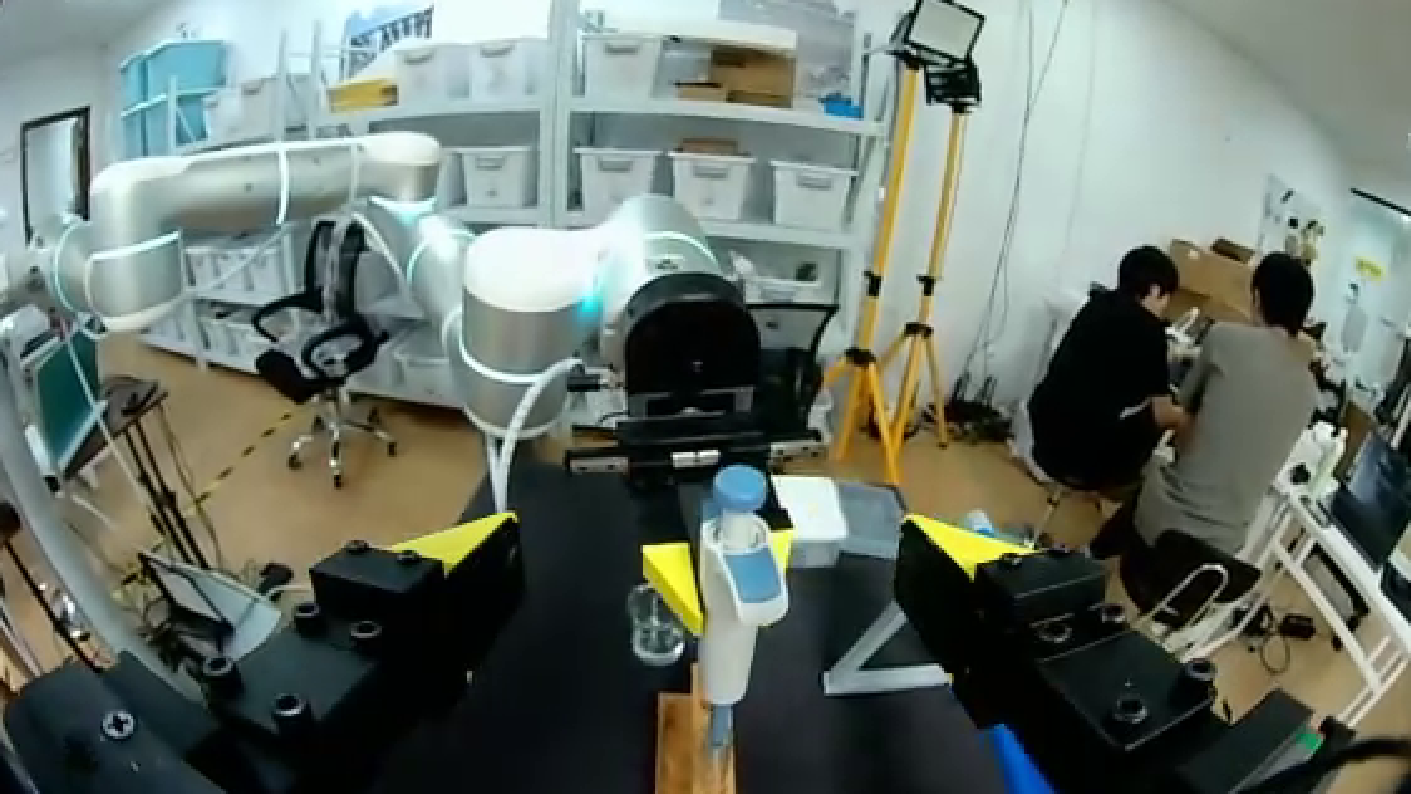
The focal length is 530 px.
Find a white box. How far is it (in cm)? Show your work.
Position in the image: (812, 194)
Edges: (773, 192), (846, 200)
Apparent size = √((846 - 773)² + (200 - 192)²) = 73 px
Actual size ≈ 25.9 cm
Depth = focal length × actual size / apparent size = 530 × 25.9 / 73 = 188.0 cm
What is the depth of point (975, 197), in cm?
223.6
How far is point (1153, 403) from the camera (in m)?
1.191
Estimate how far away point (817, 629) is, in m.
0.574
